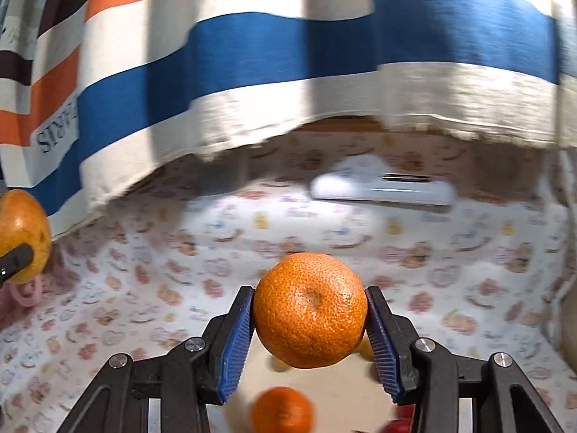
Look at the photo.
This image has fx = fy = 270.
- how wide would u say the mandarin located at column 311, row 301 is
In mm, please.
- about 45 millimetres
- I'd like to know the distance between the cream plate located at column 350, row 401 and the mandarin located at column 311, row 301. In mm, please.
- about 164 millimetres
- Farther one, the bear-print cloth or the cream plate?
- the bear-print cloth
